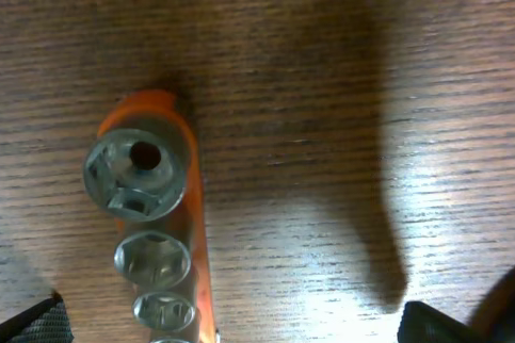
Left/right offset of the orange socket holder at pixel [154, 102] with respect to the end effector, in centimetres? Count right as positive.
-1.3

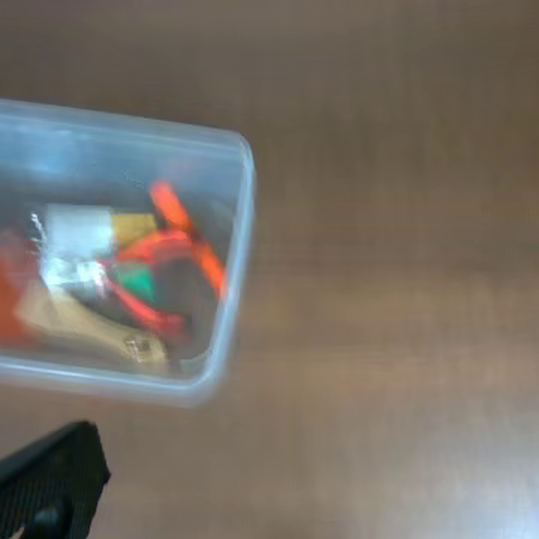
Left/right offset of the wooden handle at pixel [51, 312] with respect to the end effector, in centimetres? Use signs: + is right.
-23.2

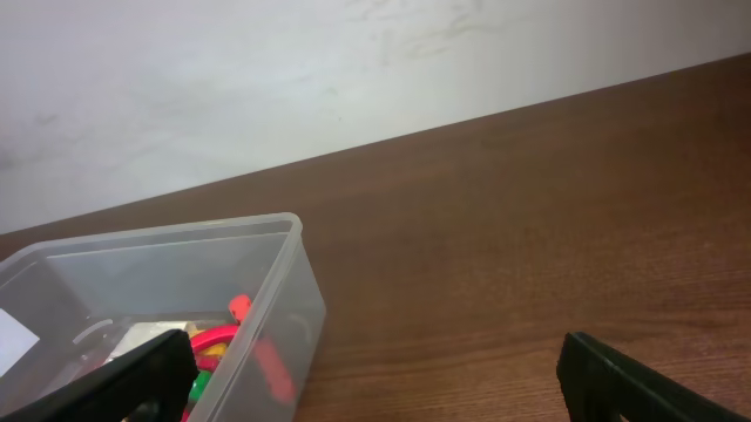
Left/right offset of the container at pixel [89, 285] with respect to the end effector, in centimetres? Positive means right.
-29.3

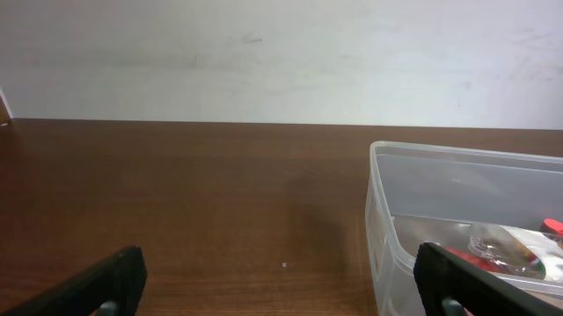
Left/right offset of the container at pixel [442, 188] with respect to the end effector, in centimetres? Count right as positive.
19.5

